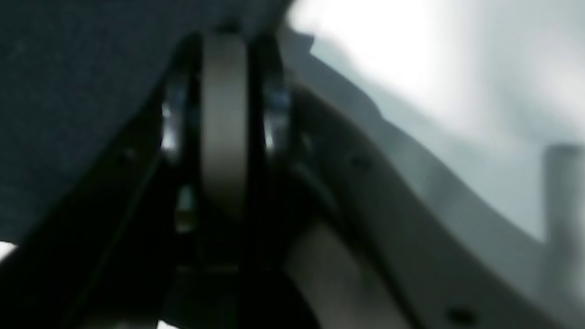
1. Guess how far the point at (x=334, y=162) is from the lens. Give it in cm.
About 8.3 centimeters.
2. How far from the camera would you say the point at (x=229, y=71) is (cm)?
About 9.3 centimeters.
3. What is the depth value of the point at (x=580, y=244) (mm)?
About 101 millimeters.
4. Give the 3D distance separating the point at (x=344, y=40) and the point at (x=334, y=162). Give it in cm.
About 3.4 centimeters.
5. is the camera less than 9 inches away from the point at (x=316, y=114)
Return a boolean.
True
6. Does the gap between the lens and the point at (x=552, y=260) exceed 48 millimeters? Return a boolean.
True
